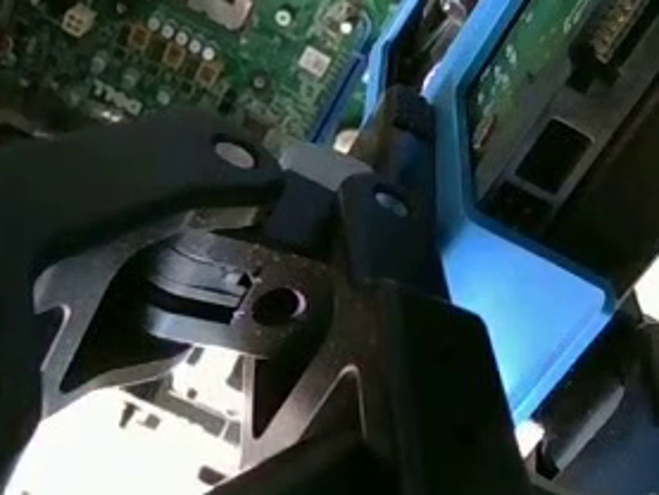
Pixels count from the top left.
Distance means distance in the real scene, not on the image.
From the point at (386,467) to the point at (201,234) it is 0.040 metres.
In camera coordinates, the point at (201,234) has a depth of 0.107 metres.
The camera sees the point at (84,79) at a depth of 0.494 metres.
